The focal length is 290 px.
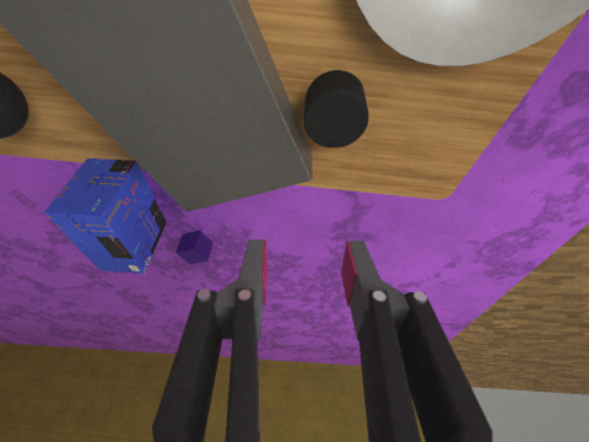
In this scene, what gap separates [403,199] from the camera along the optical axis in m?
0.320

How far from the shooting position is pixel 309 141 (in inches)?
10.53

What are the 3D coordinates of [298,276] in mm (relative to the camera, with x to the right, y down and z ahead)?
(7, 91, 468)

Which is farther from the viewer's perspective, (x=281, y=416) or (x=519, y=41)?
(x=281, y=416)

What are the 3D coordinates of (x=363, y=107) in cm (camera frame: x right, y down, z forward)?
(4.9, -8.0, 20.4)

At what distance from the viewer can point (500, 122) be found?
244 mm

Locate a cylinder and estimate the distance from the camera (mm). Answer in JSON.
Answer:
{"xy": [335, 109], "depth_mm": 206}

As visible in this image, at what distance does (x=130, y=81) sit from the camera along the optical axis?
0.194 metres

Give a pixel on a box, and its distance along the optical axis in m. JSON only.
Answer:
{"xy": [173, 89], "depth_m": 0.196}

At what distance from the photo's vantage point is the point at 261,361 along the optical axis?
88.1cm

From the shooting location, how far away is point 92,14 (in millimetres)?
164

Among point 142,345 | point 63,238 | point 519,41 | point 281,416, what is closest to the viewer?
point 519,41

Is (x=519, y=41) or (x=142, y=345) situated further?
(x=142, y=345)

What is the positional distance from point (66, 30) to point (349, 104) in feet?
0.603

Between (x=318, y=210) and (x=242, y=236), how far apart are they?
0.379 ft

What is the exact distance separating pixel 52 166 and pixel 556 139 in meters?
0.496

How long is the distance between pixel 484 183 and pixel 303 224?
0.196 meters

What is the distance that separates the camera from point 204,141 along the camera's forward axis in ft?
0.752

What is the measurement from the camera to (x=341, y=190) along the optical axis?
1.032 feet

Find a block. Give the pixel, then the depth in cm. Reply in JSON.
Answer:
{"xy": [194, 247], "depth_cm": 36.6}
